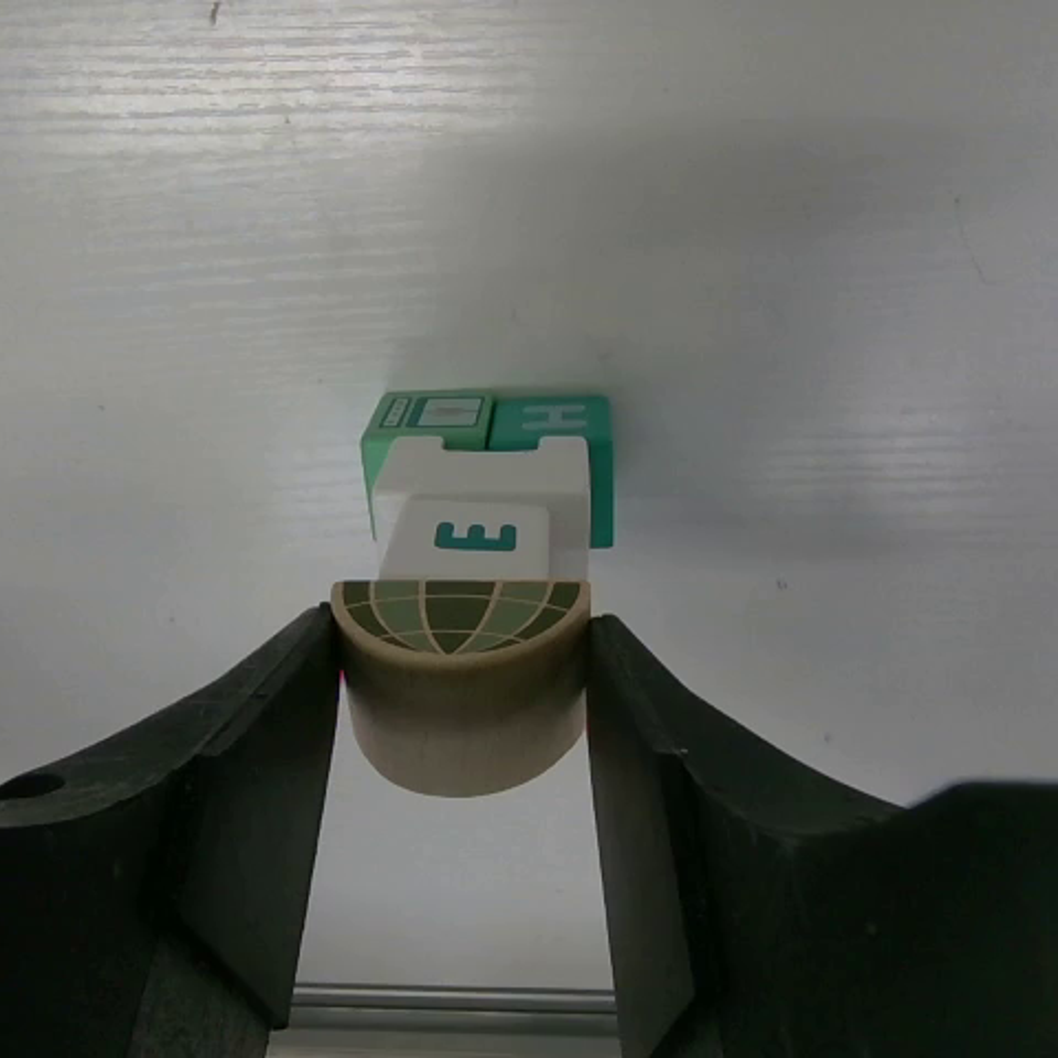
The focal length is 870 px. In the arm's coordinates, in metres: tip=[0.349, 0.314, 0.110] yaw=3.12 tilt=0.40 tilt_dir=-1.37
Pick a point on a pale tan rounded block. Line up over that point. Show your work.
Pale tan rounded block: at (448, 726)
Spot straight below the gripper: (461, 633)
Offset right in the picture ≈ 0.001 m
Offset up in the picture ≈ -0.003 m
Picture right, in the arm's axes = (cos(yaw), sin(yaw)) = (cos(3.12), sin(3.12)) = (-1.000, 0.022)
Picture up, in the arm's axes = (-sin(yaw), cos(yaw)) = (-0.022, -1.000)
Move = offset right · picture right + offset up · picture up = 0.001 · (-1.000, 0.022) + (-0.003) · (-0.022, -1.000) = (-0.001, 0.003) m
Target = tip + move = (0.349, 0.314) + (-0.001, 0.003) = (0.348, 0.317) m
Length of the move = √((-0.001)² + 0.003²) = 0.003 m
Lined up already (within 0.02 m)? 0.003 < 0.02, so yes
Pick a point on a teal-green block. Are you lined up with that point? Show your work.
Teal-green block: at (455, 417)
Spot straight below the gripper: (461, 633)
Offset right in the picture ≈ -0.011 m
Offset up in the picture ≈ 0.012 m
Picture right, in the arm's axes = (cos(yaw), sin(yaw)) = (cos(3.12), sin(3.12)) = (-1.000, 0.022)
Picture up, in the arm's axes = (-sin(yaw), cos(yaw)) = (-0.022, -1.000)
Move = offset right · picture right + offset up · picture up = -0.011 · (-1.000, 0.022) + 0.012 · (-0.022, -1.000) = (0.011, -0.012) m
Target = tip + move = (0.349, 0.314) + (0.011, -0.012) = (0.360, 0.302) m
Length of the move = √(0.011² + (-0.012)²) = 0.016 m
Lined up (within 0.02 m)? 0.016 < 0.02, so yes
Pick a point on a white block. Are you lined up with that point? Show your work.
White block: at (444, 538)
Spot straight below the gripper: (461, 633)
Offset right in the picture ≈ -0.005 m
Offset up in the picture ≈ 0.009 m
Picture right, in the arm's axes = (cos(yaw), sin(yaw)) = (cos(3.12), sin(3.12)) = (-1.000, 0.022)
Picture up, in the arm's axes = (-sin(yaw), cos(yaw)) = (-0.022, -1.000)
Move = offset right · picture right + offset up · picture up = -0.005 · (-1.000, 0.022) + 0.009 · (-0.022, -1.000) = (0.005, -0.009) m
Target = tip + move = (0.349, 0.314) + (0.005, -0.009) = (0.354, 0.305) m
Length of the move = √(0.005² + (-0.009)²) = 0.010 m
Lined up (within 0.02 m)? 0.010 < 0.02, so yes
